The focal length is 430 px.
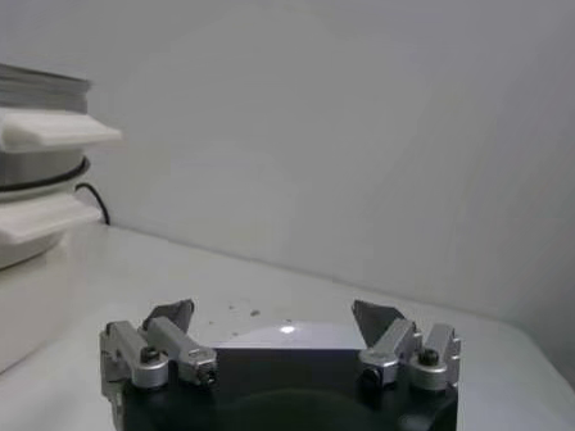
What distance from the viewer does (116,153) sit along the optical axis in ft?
2.053

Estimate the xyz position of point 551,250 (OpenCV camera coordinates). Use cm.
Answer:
(33.5, 4.5, 56.6)

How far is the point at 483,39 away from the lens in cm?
51.8

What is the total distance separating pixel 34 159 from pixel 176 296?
0.804 feet

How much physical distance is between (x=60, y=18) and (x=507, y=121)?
0.631 metres

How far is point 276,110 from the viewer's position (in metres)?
0.575

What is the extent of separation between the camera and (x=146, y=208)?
2.092 ft

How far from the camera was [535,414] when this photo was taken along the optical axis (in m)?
0.392

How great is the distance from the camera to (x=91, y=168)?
0.638 m

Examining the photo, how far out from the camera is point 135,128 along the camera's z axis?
0.612 m

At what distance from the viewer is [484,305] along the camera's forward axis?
597 millimetres

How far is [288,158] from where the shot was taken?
58.7cm

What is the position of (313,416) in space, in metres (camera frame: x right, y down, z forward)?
(0.008, 0.061, 0.130)

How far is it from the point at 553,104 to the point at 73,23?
0.651 m

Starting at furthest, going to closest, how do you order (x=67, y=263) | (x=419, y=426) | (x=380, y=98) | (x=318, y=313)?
(x=380, y=98) → (x=318, y=313) → (x=67, y=263) → (x=419, y=426)

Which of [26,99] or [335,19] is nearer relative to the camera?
[26,99]

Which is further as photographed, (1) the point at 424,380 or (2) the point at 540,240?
(2) the point at 540,240

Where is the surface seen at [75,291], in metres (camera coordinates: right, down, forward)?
(-0.226, 0.081, 0.436)

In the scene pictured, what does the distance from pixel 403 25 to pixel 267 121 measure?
0.205 metres

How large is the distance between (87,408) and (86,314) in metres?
0.132

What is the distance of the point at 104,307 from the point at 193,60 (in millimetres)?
351

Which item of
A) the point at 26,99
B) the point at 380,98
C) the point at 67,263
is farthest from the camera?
the point at 380,98

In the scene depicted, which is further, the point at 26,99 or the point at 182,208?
the point at 182,208
